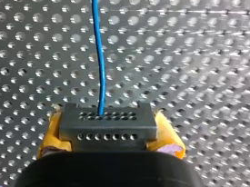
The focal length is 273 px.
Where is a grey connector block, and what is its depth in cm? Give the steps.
Location: (106, 123)
Edge pixels: (59, 127), (155, 127)
Span in the image = 155 - 59 = 96 px
Physical span ≈ 4.1 cm
Depth = focal length * physical span / span in the image = 273 * 4.1 / 96 = 11.7 cm
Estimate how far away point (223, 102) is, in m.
0.303
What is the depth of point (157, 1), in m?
0.274
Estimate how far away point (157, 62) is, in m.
0.294
